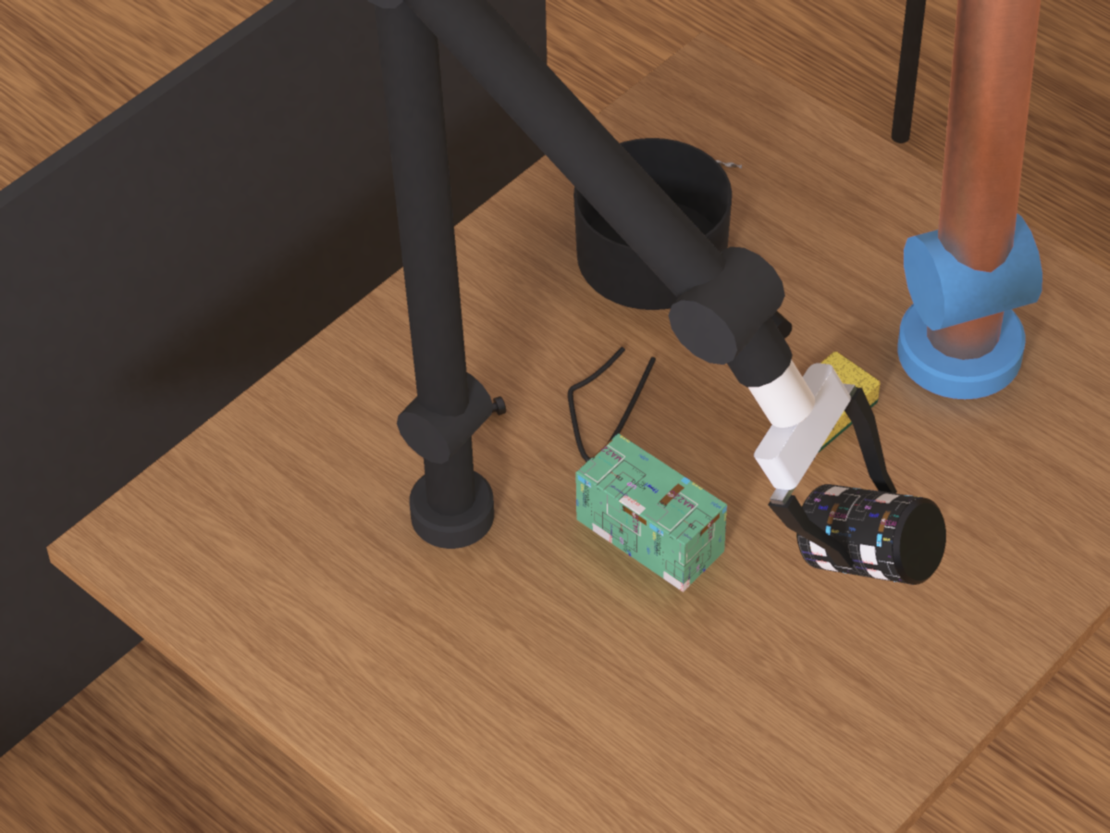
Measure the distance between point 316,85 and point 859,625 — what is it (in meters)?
0.950

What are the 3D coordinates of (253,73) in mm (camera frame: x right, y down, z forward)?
(-337, -384, 2987)

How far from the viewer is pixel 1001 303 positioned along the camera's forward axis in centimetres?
270.5

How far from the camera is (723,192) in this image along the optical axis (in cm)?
289.0

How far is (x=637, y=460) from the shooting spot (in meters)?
2.647

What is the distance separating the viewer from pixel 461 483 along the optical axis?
2.627m

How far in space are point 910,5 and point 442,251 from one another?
159.9cm

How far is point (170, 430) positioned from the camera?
323.7 cm

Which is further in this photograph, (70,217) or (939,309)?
(70,217)

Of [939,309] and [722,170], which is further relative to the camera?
[722,170]

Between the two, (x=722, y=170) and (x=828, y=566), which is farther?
(x=722, y=170)

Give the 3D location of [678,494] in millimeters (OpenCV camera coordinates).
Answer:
(121, 77, 2619)

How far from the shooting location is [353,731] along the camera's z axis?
2543 mm

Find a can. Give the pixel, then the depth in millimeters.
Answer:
(876, 533), 2230 millimeters

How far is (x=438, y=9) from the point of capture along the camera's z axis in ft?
6.936

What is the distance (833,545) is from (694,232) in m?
0.309

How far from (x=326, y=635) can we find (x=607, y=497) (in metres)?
0.306

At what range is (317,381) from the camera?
282.3 centimetres
